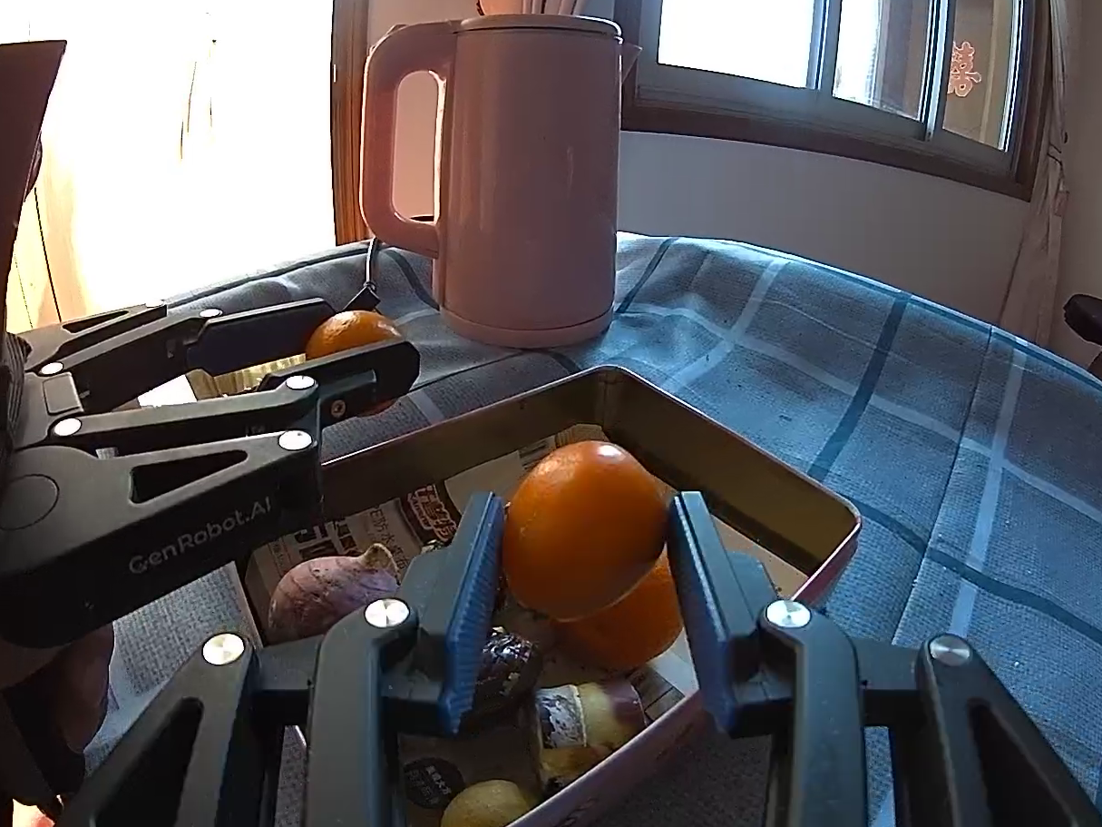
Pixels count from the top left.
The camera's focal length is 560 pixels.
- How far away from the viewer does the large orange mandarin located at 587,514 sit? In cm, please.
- 10.9 cm
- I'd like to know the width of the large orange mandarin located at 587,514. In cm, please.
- 3.9 cm
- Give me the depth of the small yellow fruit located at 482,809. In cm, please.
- 10.7 cm
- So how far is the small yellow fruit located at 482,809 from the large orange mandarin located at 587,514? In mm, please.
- 88 mm
